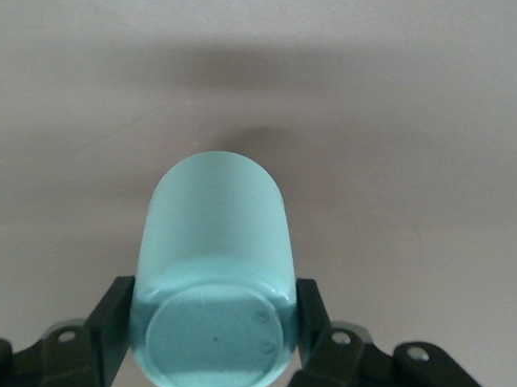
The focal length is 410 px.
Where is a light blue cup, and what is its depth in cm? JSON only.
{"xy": [213, 310], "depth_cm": 12.7}
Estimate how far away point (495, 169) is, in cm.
32.0
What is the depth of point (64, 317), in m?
0.351
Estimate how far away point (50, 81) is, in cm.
29.0
